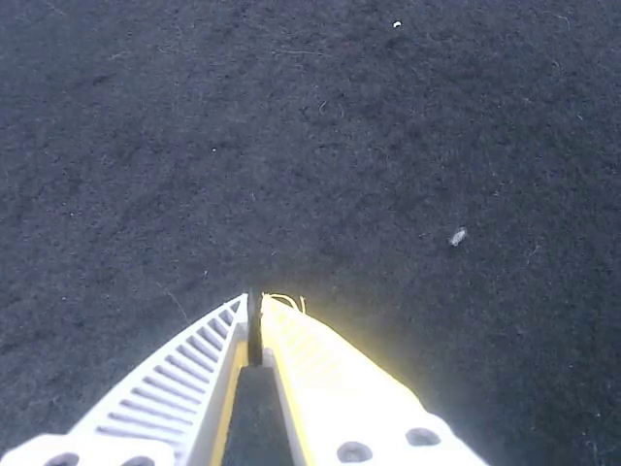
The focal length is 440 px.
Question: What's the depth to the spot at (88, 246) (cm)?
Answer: Depth: 16.9 centimetres.

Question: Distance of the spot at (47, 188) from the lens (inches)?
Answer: It's about 7.0 inches away.

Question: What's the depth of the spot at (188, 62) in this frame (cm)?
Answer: 20.3 centimetres.

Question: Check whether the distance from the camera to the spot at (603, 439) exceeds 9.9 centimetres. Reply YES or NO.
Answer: YES

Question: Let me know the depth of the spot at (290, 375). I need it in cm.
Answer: 9.5 centimetres or so.

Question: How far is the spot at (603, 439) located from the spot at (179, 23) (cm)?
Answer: Somewhere around 24.4 centimetres.

